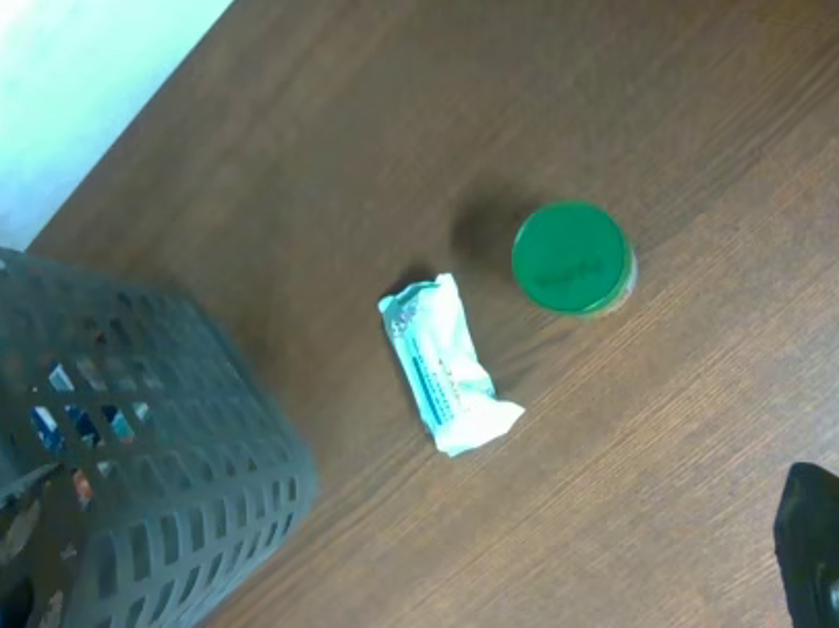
**Question:** Alignment check: must the green-lidded jar at (572,258) move left or right in the picture to be in line with the fixed gripper?
**Answer:** left

**Question:** In terms of horizontal position, is the gripper to the right of the mint-green packet at (467,417)?
**Answer:** No

**Question:** For moving the green-lidded jar at (572,258) to the mint-green packet at (467,417), state the direction in the image: up or down.
**Answer:** down

